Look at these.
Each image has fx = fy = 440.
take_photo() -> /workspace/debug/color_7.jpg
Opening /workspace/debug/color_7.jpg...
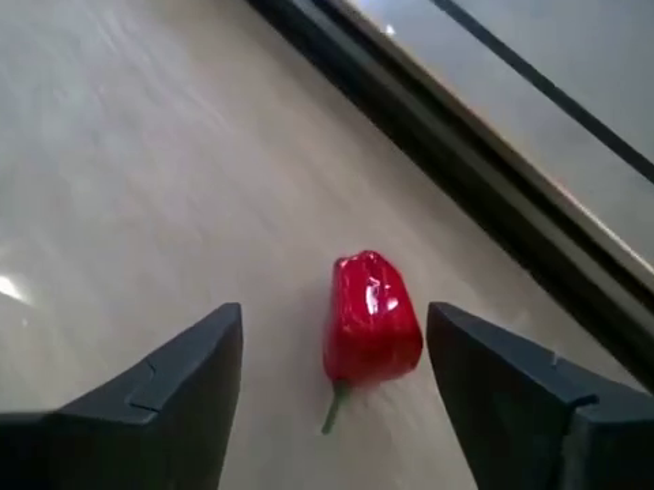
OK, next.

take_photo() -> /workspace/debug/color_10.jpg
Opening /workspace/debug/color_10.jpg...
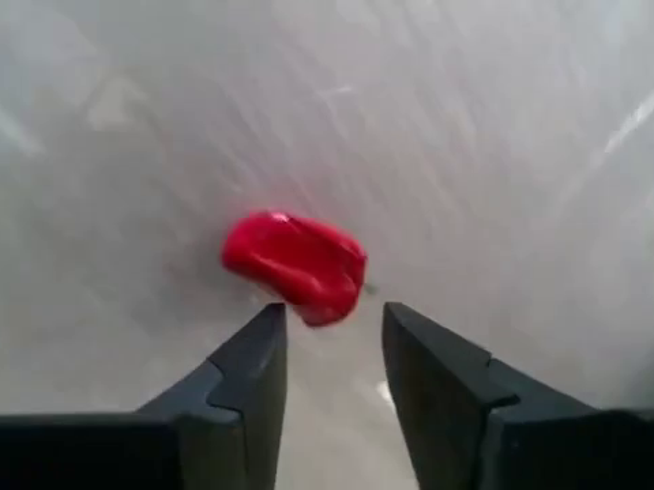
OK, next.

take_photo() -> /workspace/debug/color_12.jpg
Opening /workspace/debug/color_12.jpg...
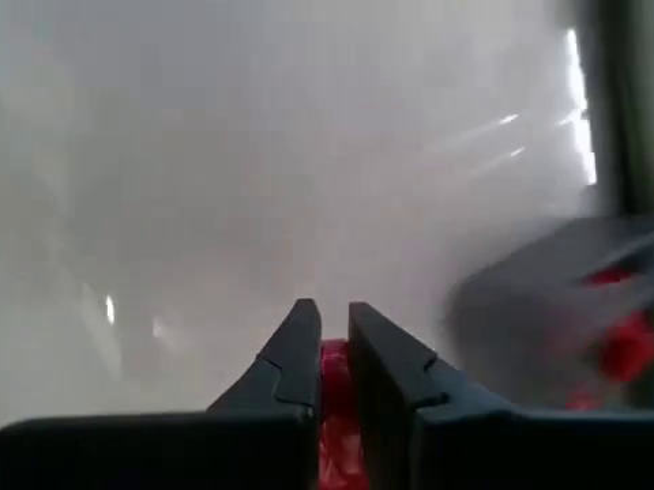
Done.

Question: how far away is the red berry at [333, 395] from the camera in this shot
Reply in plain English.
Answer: It's 3.6 inches away.

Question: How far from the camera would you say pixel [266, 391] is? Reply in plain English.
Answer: Approximately 2.5 inches.

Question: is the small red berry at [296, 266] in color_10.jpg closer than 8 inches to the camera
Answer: Yes

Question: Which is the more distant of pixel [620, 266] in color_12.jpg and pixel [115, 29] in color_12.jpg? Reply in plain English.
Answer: It would be pixel [620, 266] in color_12.jpg.

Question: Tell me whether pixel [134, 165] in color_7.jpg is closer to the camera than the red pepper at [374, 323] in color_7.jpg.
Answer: No

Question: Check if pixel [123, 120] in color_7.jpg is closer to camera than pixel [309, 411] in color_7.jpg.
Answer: No

